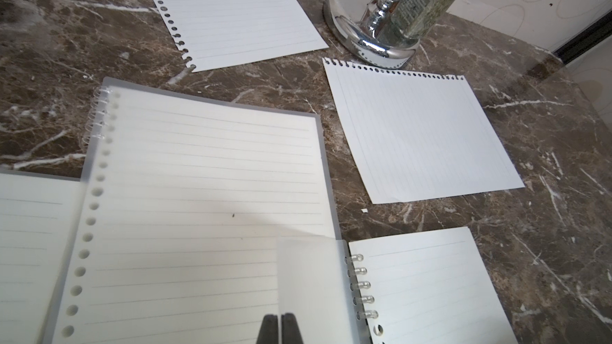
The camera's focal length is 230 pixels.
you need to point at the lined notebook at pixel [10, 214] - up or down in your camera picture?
Up.

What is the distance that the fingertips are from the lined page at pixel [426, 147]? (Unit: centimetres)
27.2 cm.

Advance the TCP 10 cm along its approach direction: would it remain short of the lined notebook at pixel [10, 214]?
No.

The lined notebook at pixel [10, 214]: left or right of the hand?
Left.

